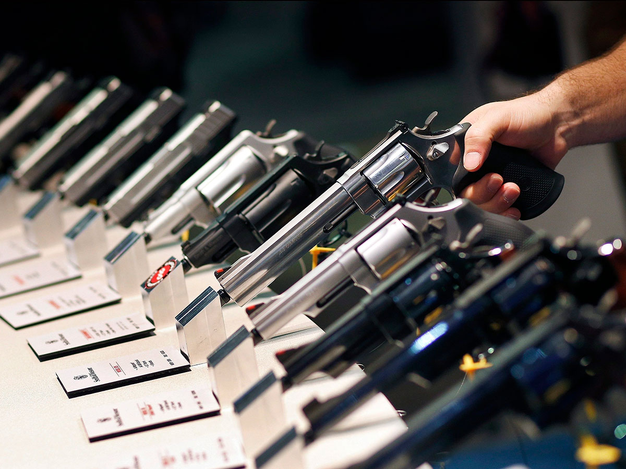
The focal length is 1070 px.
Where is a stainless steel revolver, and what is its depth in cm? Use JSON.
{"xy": [385, 256], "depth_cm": 85.5}
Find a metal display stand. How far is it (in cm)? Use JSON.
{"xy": [45, 221], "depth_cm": 140.0}
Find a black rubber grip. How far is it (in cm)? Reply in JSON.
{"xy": [514, 172], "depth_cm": 100.1}
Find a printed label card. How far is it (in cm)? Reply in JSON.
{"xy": [149, 412], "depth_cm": 83.8}
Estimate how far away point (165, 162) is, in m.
1.315
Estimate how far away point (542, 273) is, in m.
0.708
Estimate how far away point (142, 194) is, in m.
1.318
